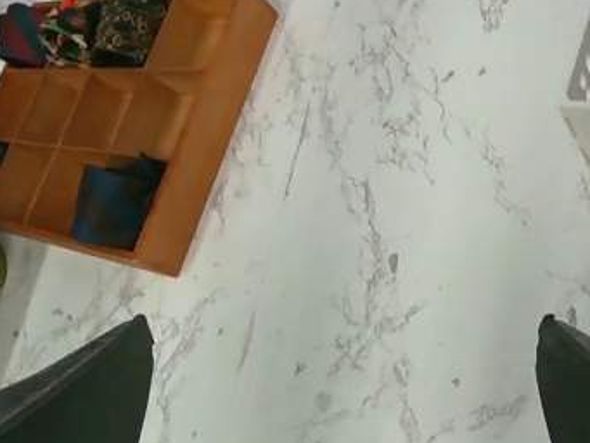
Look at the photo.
> Tell me how far into the scene the surface at (115, 227) sits, measured from the camera.
A. 0.560 meters
B. 1.059 meters
A. 0.560 meters
> Give the 3D distance separating the surface at (2, 430) and the surface at (71, 244).
A. 0.280 meters
B. 0.550 meters
B. 0.550 meters
> If you stretched a string from the surface at (23, 134) straight to the surface at (229, 409), how long would it be?
A. 0.223 meters
B. 1.319 meters
C. 0.403 meters
D. 0.729 meters
C. 0.403 meters
> Distance, the surface at (115, 227) to the surface at (215, 436)?
A. 0.023 meters
B. 0.093 meters
C. 0.186 meters
D. 0.046 meters
C. 0.186 meters
